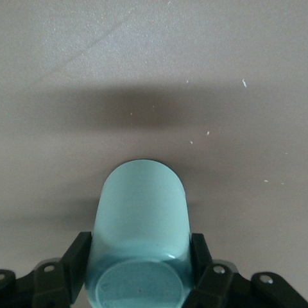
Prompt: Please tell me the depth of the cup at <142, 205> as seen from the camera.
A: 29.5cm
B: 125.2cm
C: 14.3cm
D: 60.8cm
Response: C

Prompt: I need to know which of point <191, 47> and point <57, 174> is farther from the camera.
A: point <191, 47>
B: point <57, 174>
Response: B

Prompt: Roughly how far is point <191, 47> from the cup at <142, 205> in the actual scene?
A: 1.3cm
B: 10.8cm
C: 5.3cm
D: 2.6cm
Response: B

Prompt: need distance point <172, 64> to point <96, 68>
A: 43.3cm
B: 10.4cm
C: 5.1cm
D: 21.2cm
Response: C

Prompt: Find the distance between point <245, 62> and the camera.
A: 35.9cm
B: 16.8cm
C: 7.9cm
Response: B

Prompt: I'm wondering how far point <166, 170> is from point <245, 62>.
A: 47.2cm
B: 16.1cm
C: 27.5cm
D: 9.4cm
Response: D

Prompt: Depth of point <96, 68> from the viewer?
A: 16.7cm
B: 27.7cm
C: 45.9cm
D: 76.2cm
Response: A

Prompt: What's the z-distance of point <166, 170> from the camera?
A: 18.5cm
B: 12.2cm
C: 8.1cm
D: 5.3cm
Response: A

